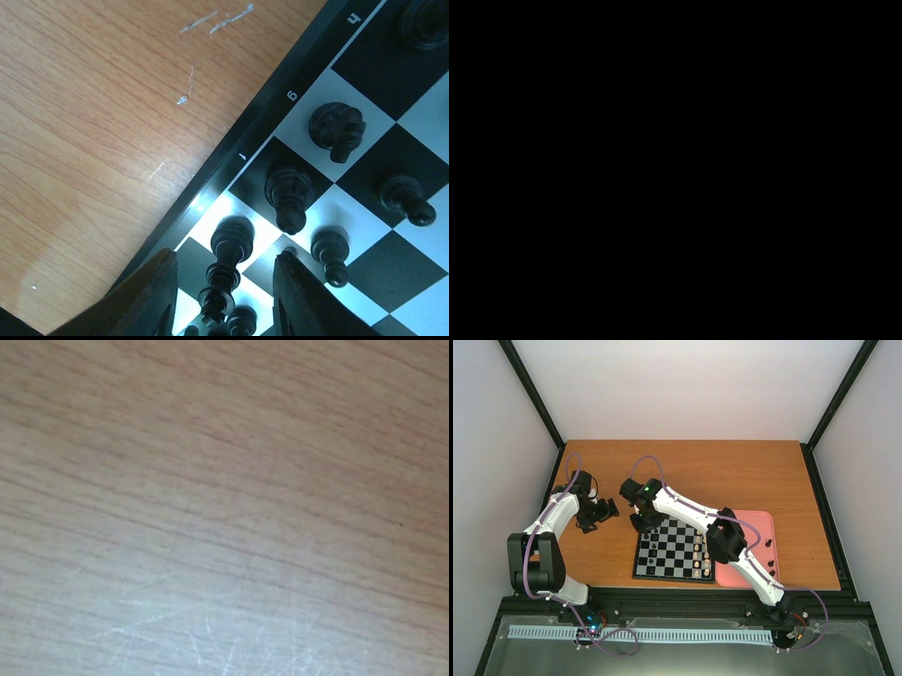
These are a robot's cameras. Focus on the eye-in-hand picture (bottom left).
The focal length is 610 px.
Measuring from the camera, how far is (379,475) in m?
0.164

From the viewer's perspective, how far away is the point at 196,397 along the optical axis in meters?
0.148

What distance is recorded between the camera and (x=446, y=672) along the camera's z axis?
19.2 cm

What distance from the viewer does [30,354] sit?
0.139 m

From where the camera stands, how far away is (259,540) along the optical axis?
164 mm

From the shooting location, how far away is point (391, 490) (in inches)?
6.54

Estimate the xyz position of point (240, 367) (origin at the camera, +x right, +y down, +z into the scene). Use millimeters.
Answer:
(4, -34, 148)

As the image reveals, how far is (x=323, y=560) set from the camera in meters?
0.170

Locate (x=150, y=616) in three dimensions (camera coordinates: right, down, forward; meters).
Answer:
(-0.019, 0.028, 0.166)

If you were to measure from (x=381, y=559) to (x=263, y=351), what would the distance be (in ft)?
0.225

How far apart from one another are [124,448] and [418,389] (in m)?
0.077

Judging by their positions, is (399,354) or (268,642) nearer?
(399,354)

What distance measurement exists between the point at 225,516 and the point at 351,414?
42 millimetres

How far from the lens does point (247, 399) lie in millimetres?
151

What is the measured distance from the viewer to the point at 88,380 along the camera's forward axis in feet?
0.470

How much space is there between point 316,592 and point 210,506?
4.1 cm

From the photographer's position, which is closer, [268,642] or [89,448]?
[89,448]

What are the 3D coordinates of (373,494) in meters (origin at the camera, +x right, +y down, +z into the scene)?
(0.041, -0.004, 0.165)

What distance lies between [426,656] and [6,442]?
0.135 m
